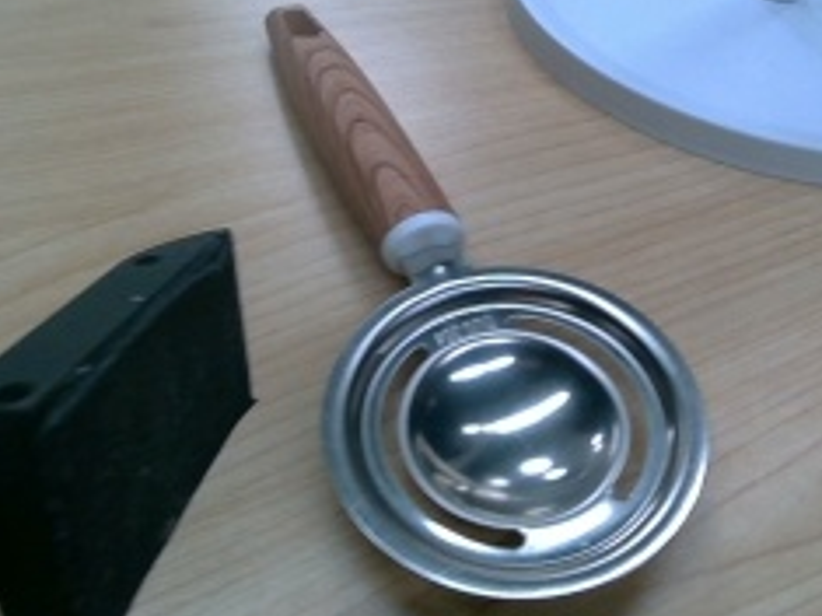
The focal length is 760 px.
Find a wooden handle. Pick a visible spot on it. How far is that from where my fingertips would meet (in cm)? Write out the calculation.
Where the fingertips would meet: pixel (581, 265), depth ≈ 11.2 cm
Wooden handle: pixel (369, 155), depth ≈ 18.4 cm
Ahead = object depth - fingertip depth = 18.4 - 11.2 = 7.2 cm
Right of the fingertips ≈ -4.5 cm
Down from the fingertips ≈ -2.5 cm
Total distance = sqrt(ahead^2 + right^2 + down^2) = sqrt(7.2^2 + (-4.5)^2 + (-2.5)^2) = 8.9 cm
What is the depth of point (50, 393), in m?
0.060
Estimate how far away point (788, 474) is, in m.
0.157
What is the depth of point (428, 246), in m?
0.170
